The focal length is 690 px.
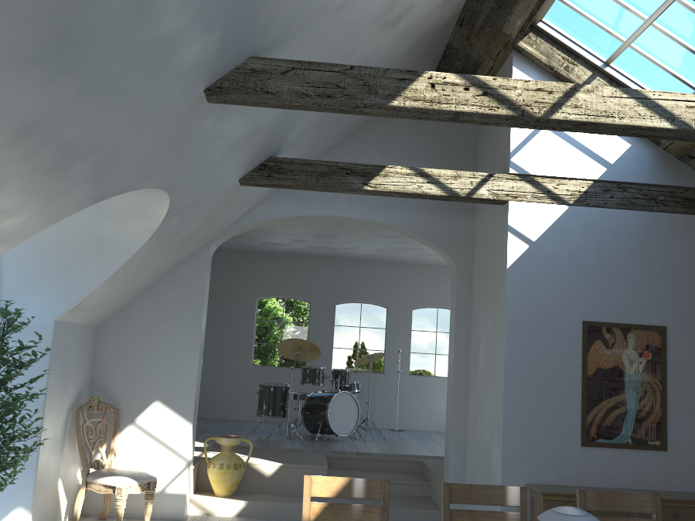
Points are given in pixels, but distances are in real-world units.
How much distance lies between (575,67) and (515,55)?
0.54 meters

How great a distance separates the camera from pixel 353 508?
365cm

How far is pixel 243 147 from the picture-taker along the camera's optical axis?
5237mm

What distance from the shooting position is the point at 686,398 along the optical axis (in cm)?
581

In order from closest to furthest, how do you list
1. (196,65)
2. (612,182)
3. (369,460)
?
1. (196,65)
2. (612,182)
3. (369,460)

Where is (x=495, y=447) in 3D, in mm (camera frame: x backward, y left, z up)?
(-5864, -1266, -1607)

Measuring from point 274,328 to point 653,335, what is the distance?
747cm

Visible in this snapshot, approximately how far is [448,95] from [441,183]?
2.01 meters

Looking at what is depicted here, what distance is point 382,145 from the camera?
7303 mm

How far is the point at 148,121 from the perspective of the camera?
3.79 metres

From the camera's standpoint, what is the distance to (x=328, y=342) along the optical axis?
12105 mm

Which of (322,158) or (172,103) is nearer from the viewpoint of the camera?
(172,103)

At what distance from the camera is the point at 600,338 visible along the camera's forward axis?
5.84 metres

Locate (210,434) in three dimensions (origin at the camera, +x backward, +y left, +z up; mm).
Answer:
(-9442, 1882, -2398)

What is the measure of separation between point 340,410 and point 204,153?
18.8ft

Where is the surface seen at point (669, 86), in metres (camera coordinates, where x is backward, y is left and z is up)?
(-5.81, -2.74, 1.48)

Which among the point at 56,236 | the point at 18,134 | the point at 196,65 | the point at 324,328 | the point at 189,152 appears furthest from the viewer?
the point at 324,328

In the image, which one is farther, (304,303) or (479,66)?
(304,303)

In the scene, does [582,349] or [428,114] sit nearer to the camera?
[428,114]

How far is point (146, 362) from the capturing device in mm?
6847

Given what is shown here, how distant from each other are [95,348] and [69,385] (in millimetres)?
704

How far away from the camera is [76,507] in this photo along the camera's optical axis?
6.14m

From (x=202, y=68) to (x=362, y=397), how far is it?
29.7 ft
